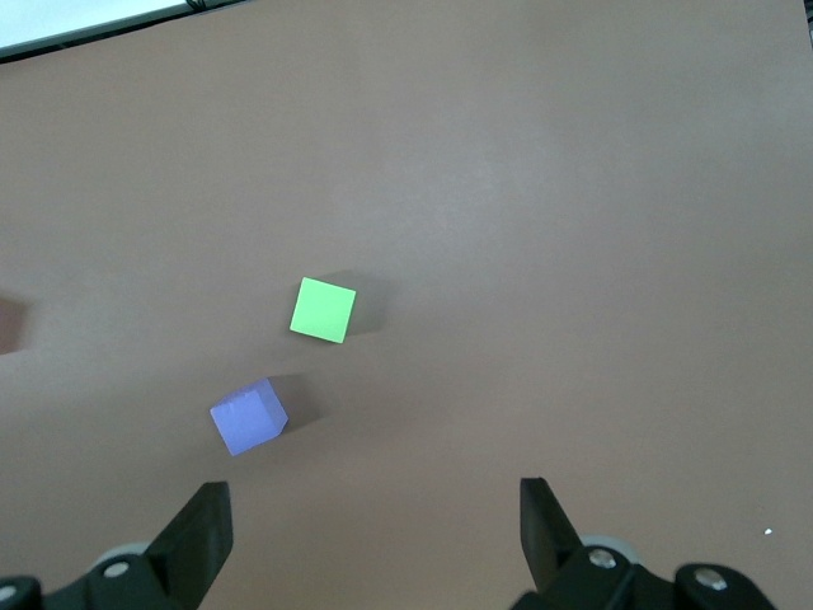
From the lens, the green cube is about 21.5 inches away.
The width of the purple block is 2.8 inches.
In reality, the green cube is 2.4 inches wide.
